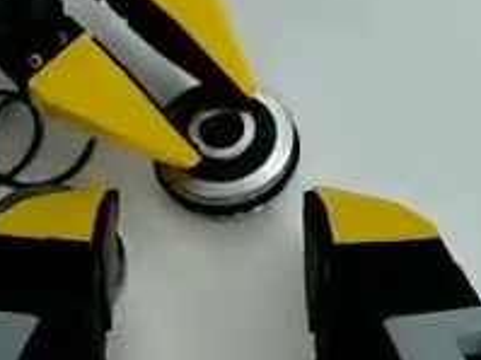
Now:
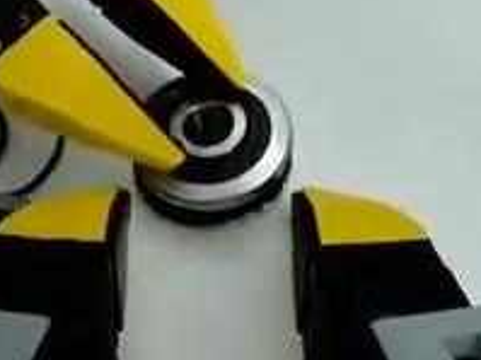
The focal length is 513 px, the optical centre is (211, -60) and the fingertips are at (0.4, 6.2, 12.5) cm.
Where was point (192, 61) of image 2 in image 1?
[208, 72]
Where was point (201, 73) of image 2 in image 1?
[216, 83]
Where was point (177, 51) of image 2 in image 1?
[195, 64]
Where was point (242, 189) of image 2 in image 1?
[250, 186]
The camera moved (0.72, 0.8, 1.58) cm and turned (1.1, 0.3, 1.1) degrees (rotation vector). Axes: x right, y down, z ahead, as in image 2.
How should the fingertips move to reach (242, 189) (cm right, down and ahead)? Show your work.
Same point in image 1: (250, 186)
Lens distortion: too large to triangulate
Depth by eye: about 11.1 cm
Right of the camera: about 0.7 cm
Down from the camera: about 5.9 cm
Offset = (right, down, depth) - fingertips = (0.7, 5.9, 11.1) - (0.4, 6.2, 12.5) = (0.3, -0.3, -1.4) cm
Is that point where the fingertips would close? yes
